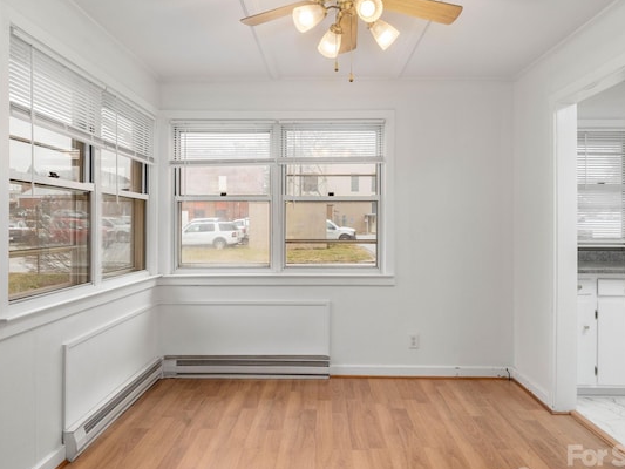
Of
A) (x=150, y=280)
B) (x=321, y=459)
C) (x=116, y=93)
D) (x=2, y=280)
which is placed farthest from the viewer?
(x=150, y=280)

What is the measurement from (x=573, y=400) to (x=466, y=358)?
2.86 feet

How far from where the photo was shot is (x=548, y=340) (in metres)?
3.24

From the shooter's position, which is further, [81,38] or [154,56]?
[154,56]

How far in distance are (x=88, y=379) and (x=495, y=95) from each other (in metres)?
3.74

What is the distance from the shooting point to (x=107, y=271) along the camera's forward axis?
3.18 metres

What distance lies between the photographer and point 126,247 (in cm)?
349

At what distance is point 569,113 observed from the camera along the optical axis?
10.2 ft

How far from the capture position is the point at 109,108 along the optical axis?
3.04 meters

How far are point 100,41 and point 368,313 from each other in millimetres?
2847

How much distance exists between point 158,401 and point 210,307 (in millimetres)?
855

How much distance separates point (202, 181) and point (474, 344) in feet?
9.05

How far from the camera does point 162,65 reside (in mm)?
3514

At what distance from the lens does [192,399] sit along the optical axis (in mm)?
3391

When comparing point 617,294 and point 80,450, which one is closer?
point 80,450

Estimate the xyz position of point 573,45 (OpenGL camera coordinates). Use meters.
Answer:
(1.71, 1.24, -2.91)

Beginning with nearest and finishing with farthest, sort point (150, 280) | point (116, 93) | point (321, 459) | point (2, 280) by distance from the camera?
point (2, 280)
point (321, 459)
point (116, 93)
point (150, 280)

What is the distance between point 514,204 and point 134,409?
3.39 m

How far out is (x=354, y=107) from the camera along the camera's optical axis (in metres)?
3.85

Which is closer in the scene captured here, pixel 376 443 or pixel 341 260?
pixel 376 443

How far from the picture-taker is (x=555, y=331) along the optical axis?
315 centimetres

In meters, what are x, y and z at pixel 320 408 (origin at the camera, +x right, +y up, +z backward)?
(0.06, -1.24, -3.20)

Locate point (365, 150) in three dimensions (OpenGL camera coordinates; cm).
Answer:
(47, 74, -394)
